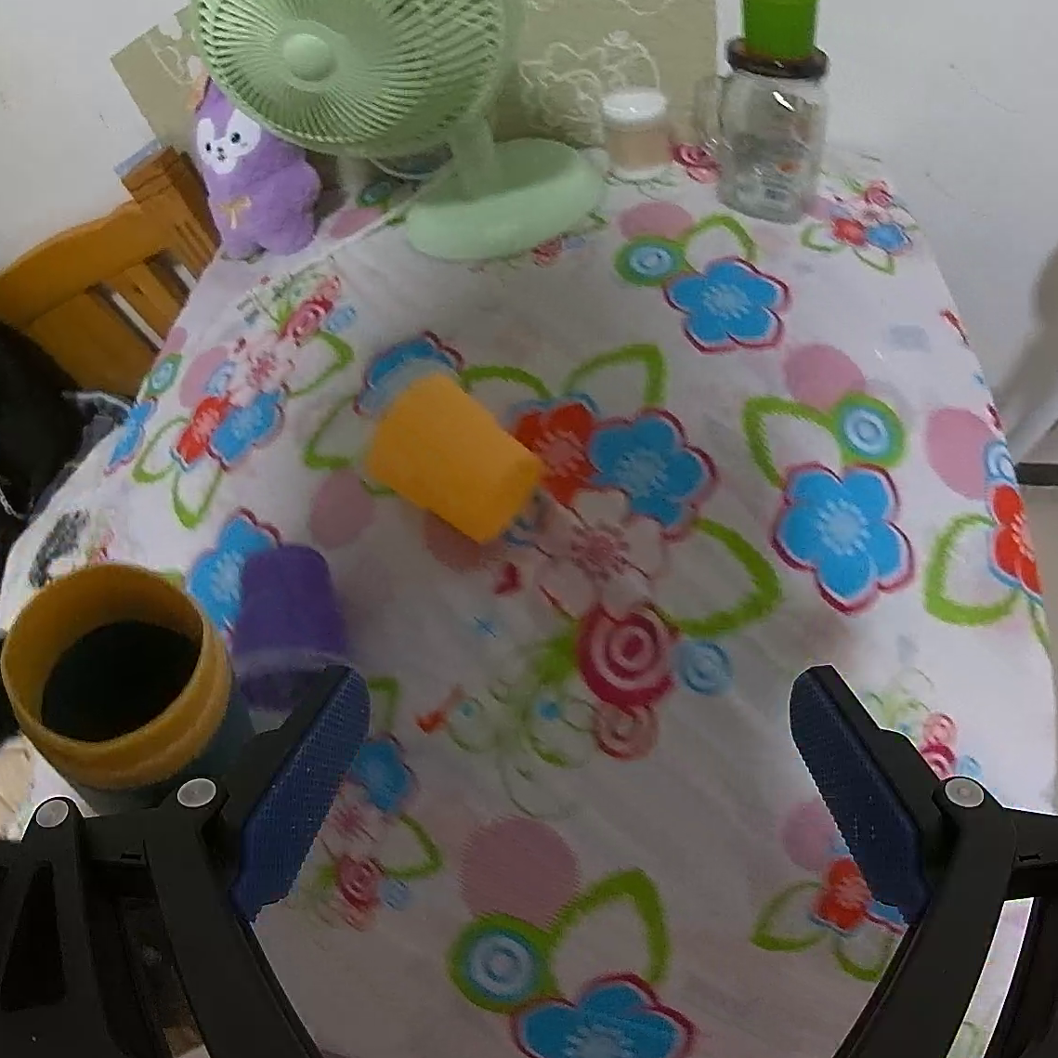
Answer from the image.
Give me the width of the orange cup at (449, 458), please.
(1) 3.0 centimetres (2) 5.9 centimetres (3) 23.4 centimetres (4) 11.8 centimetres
2
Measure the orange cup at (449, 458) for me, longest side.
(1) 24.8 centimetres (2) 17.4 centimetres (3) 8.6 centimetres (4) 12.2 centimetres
3
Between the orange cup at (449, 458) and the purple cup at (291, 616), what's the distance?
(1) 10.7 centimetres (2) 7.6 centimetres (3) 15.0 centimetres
1
